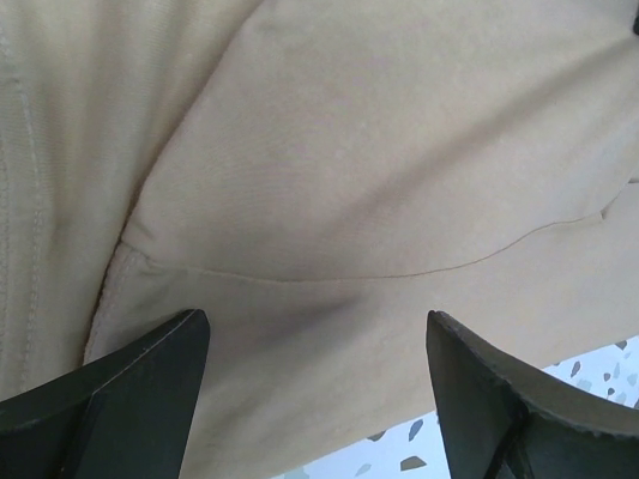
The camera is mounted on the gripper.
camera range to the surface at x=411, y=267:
0.193 m.
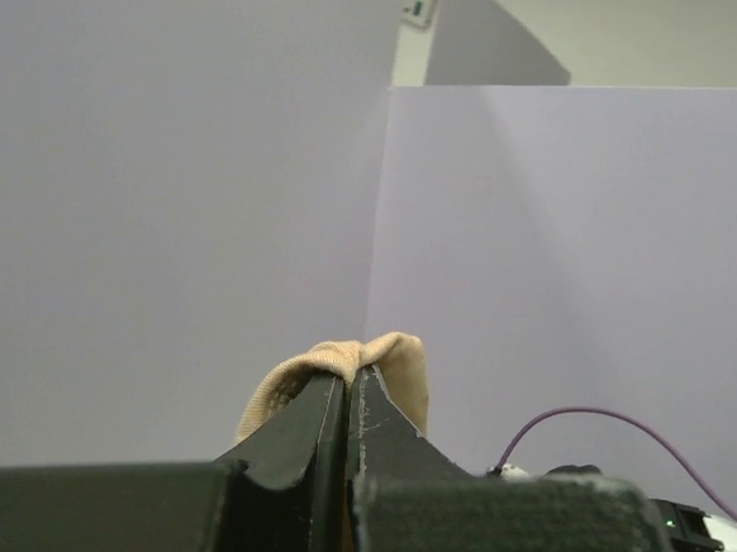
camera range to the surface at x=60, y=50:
0.514 m.
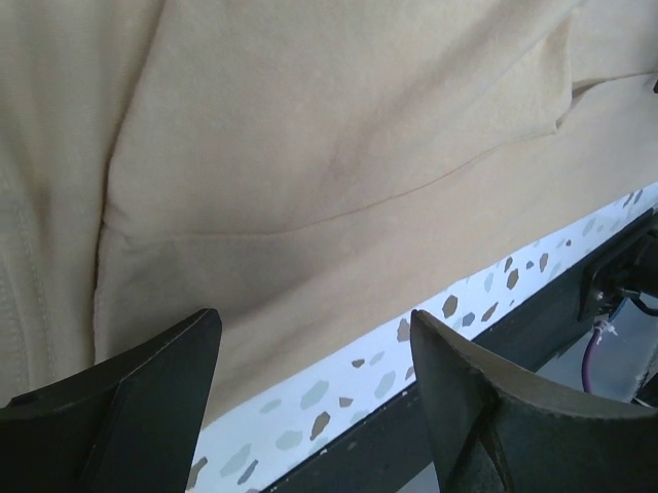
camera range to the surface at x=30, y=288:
0.117 m.
